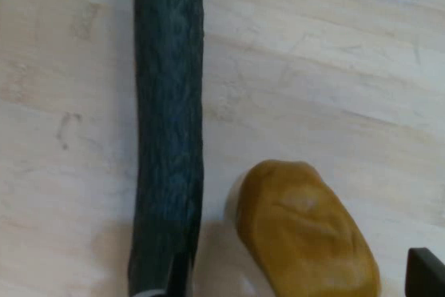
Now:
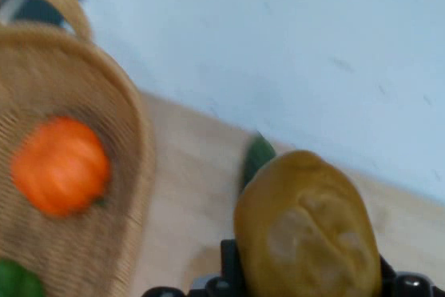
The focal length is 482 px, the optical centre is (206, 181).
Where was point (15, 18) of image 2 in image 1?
out of view
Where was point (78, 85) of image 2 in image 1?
out of view
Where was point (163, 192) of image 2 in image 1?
out of view
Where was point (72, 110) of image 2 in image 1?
out of view
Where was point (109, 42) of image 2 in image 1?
out of view
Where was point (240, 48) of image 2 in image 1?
out of view
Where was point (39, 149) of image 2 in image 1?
out of view
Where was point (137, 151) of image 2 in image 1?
out of view
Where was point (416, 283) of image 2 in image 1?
on the gripper
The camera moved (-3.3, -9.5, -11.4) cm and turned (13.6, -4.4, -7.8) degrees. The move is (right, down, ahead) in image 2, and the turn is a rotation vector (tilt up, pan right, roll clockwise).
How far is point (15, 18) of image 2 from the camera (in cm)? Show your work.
Same point in image 1: out of view, so can't triangulate
Depth by eye ~ 56.6 cm
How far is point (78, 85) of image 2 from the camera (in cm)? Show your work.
Same point in image 1: out of view, so can't triangulate
Depth by eye ~ 46.9 cm
